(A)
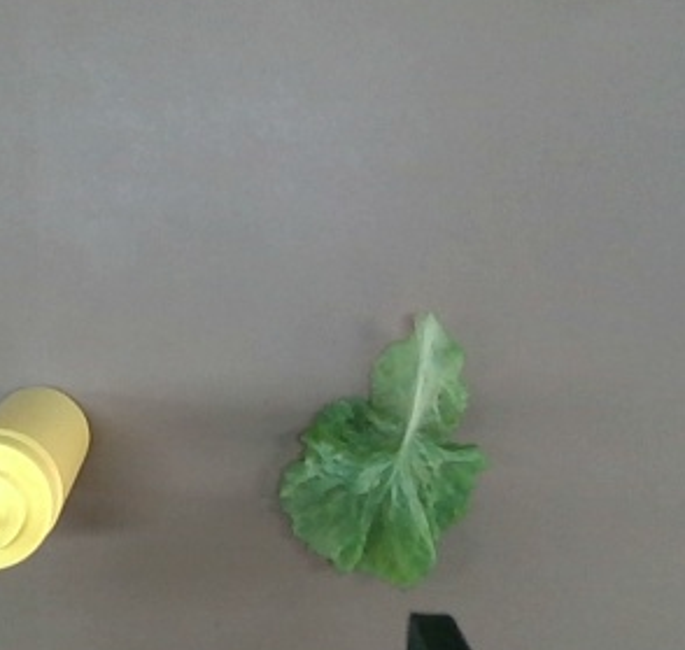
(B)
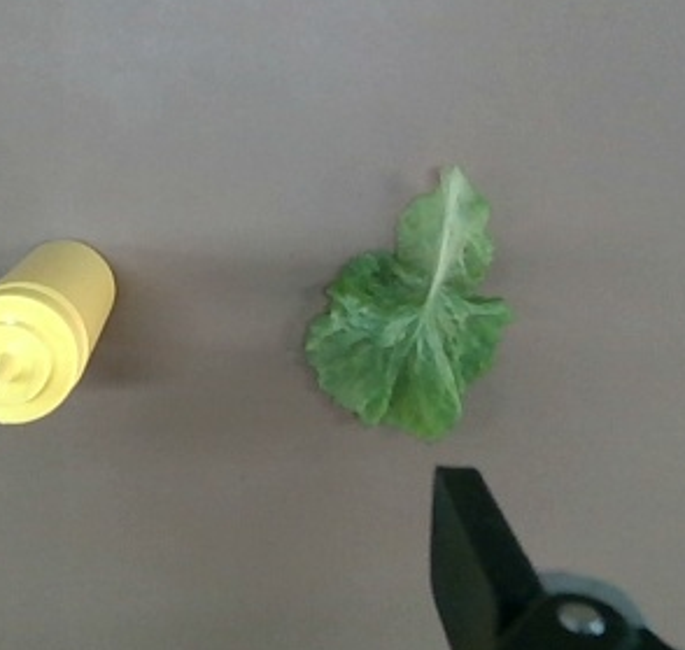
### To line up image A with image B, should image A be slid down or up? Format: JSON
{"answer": "up"}

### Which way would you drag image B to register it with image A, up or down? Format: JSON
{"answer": "down"}

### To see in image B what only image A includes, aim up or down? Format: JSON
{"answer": "up"}

